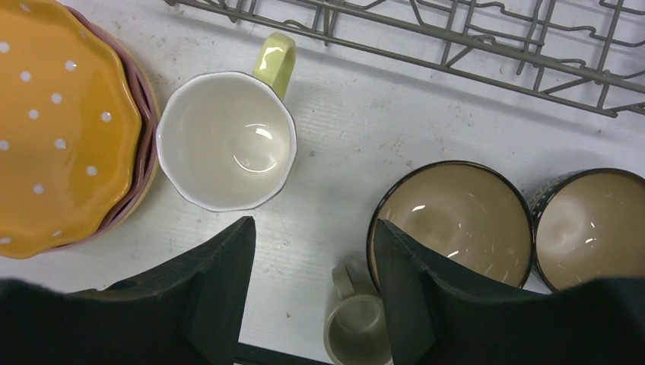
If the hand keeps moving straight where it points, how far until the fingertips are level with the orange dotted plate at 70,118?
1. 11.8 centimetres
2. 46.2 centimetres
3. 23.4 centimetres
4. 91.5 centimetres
1
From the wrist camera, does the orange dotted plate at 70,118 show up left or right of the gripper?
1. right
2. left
2
